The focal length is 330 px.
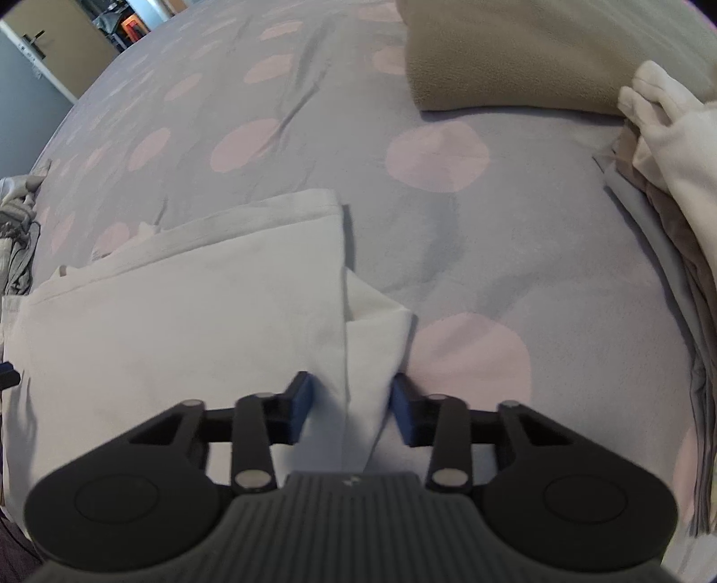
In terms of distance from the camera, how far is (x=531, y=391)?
14.8 cm

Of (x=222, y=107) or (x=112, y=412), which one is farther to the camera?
(x=222, y=107)

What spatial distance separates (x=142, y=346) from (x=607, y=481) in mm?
278

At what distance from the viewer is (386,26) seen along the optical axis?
0.989 feet

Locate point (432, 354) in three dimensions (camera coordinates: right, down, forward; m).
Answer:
(0.041, 0.025, 0.169)

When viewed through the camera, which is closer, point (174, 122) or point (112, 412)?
point (112, 412)

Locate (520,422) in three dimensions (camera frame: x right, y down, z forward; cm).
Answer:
(4.4, 3.1, 7.7)

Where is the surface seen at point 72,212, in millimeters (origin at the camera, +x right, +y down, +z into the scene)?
(-413, -136, 353)

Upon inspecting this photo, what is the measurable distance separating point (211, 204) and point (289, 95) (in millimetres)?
144

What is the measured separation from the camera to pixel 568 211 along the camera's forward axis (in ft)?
0.560

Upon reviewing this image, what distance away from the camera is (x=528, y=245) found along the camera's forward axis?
17.3 cm

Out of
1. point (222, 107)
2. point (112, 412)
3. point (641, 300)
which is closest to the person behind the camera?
point (641, 300)

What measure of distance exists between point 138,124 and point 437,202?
1.636 ft

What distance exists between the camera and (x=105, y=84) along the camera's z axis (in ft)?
2.331

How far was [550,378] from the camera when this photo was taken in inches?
5.77

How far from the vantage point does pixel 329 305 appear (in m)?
0.189

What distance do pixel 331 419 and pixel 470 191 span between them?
0.518 feet

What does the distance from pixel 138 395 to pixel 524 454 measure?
0.252 meters

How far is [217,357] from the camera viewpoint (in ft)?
0.659

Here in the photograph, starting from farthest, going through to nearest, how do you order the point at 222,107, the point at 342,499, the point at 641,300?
the point at 222,107 > the point at 641,300 > the point at 342,499

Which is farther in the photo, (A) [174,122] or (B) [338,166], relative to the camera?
(A) [174,122]

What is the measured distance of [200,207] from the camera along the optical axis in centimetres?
25.2

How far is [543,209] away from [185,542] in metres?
0.220
